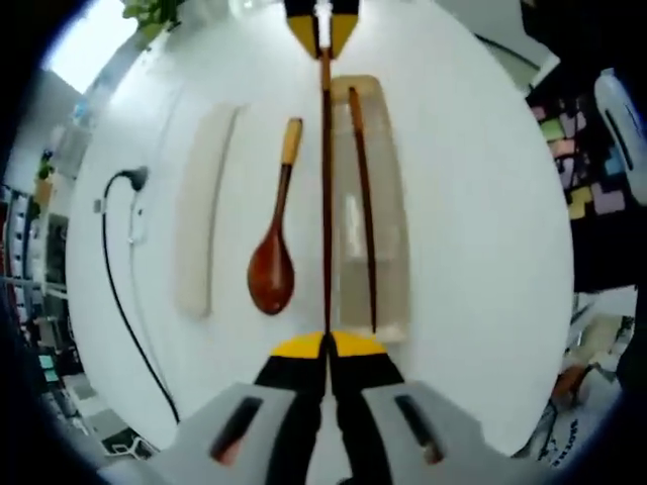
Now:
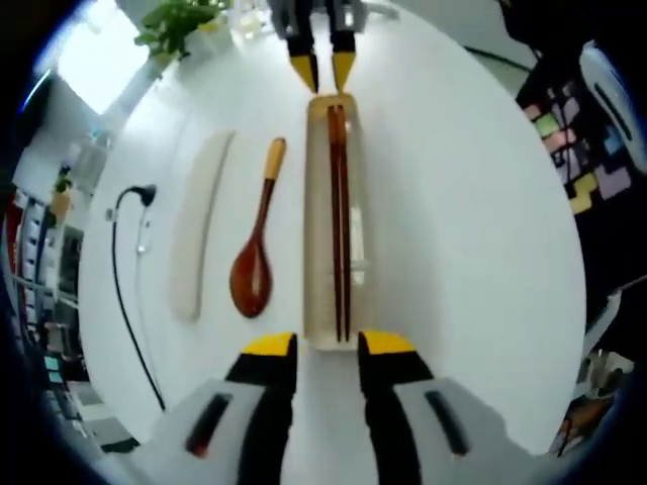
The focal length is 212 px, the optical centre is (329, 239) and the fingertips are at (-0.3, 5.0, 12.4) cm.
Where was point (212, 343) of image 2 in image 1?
[228, 341]
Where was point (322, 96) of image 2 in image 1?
[344, 75]
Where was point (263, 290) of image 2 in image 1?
[285, 285]
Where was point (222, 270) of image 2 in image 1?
[235, 264]
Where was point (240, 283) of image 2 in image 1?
[259, 278]
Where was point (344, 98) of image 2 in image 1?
[367, 80]
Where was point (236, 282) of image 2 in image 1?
[254, 277]
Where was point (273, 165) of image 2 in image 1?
[290, 148]
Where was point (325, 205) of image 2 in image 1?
[349, 194]
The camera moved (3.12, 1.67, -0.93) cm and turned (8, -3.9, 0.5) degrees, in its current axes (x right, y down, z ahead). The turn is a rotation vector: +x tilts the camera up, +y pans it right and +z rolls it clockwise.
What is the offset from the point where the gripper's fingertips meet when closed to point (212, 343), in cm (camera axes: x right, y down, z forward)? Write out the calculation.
In image 1: (228, 341)
Lens distortion: too large to triangulate
Depth by eye ~ 16.6 cm
Right of the camera ~ -11.4 cm
Down from the camera ~ 10.1 cm
From the fingertips = (right, down, depth) - fingertips = (-11.4, 10.1, 16.6) - (-0.3, 5.0, 12.4) = (-11.1, 5.1, 4.2) cm
Between the fingers? no
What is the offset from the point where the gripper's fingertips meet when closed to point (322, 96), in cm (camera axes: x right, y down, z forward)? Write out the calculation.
In image 1: (344, 75)
Lens distortion: too large to triangulate
Depth by eye ~ 19.0 cm
Right of the camera ~ -0.7 cm
Down from the camera ~ -15.4 cm
From the fingertips = (right, down, depth) - fingertips = (-0.7, -15.4, 19.0) - (-0.3, 5.0, 12.4) = (-0.4, -20.4, 6.6) cm
Between the fingers? no
